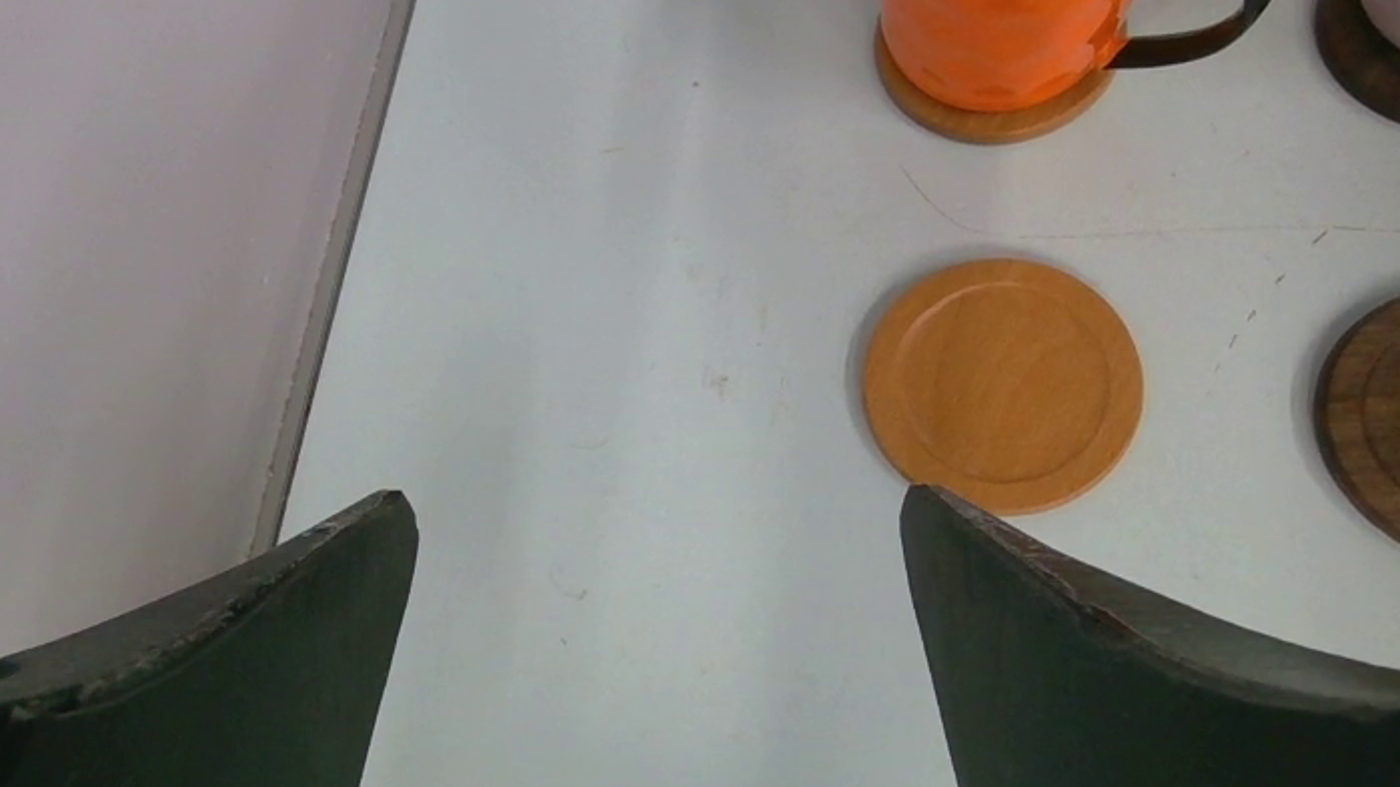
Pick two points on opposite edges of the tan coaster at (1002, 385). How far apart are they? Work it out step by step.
Real span ≈ 9.2 cm
Opposite edges: (869, 332), (1135, 432)
Span in pixels = sqrt((1135 - 869)^2 + (432 - 332)^2) = 284 px
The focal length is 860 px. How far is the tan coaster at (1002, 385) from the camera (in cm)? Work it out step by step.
Distance from the camera = focal length * real span / span in pixels = 860 * 9.2 / 284 = 27.9 cm
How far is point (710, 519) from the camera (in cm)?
30.7
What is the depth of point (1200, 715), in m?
0.067
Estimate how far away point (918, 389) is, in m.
0.298
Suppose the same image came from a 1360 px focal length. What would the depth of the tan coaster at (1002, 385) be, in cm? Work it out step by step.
Distance from the camera = focal length * real span / span in pixels = 1360 * 9.2 / 284 = 44.1 cm
